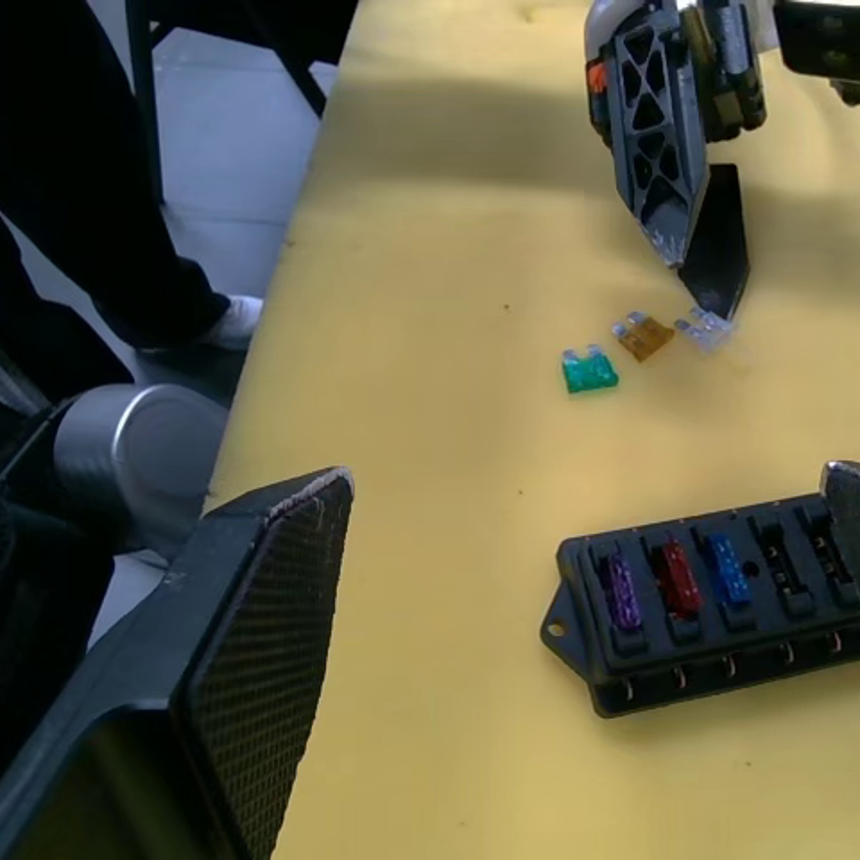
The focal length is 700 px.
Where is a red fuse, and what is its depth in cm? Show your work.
Position in the image: (672, 568)
Endpoints: (664, 546), (688, 619)
Apparent size = √((688 − 664)² + (619 − 546)²) = 77 px
Physical size ≈ 2.0 cm
Distance = focal length × physical size / apparent size = 700 × 2.0 / 77 = 18.2 cm
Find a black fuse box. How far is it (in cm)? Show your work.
Position in the image: (676, 610)
Endpoints: (679, 519), (718, 692)
Apparent size = √((718 − 679)² + (692 − 519)²) = 177 px
Physical size ≈ 4.8 cm
Distance = focal length × physical size / apparent size = 700 × 4.8 / 177 = 19.0 cm
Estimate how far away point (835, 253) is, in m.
0.288
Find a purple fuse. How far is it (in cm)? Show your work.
Position in the image: (620, 586)
Endpoints: (612, 557), (630, 632)
Apparent size = √((630 − 612)² + (632 − 557)²) = 77 px
Physical size ≈ 2.0 cm
Distance = focal length × physical size / apparent size = 700 × 2.0 / 77 = 18.2 cm
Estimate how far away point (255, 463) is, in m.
0.230
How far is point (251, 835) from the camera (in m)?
0.066
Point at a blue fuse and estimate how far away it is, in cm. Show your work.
Position in the image: (735, 590)
Endpoints: (720, 535), (739, 604)
Apparent size = √((739 − 720)² + (604 − 535)²) = 72 px
Physical size ≈ 1.9 cm
Distance = focal length × physical size / apparent size = 700 × 1.9 / 72 = 18.5 cm
